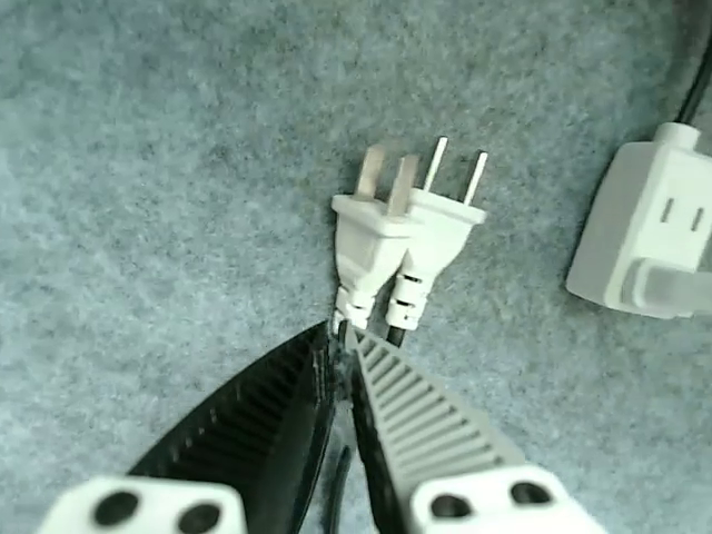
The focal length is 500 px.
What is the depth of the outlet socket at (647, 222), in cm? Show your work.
Real size ~ 5.5 cm
Endpoints: (624, 311), (674, 124)
Apparent size = sqrt((674 - 624)**2 + (311 - 124)**2) = 194 px
Depth = focal length * real size / apparent size = 500 * 5.5 / 194 = 14.2 cm
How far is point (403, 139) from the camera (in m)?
0.138
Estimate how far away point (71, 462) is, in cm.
13.7
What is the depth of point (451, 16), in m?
0.133
